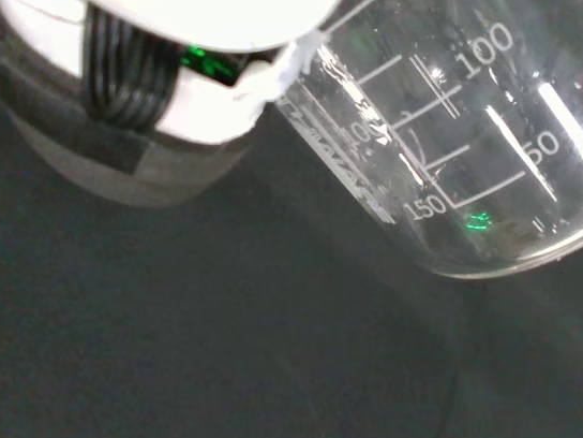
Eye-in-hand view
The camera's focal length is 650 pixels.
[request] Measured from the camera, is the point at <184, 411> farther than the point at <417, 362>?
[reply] nope
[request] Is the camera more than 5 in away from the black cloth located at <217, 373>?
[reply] yep
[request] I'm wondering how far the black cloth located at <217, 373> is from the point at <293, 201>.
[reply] approximately 3.1 in
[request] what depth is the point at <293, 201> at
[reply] approximately 11.1 in
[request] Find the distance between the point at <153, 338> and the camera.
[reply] approximately 9.4 in
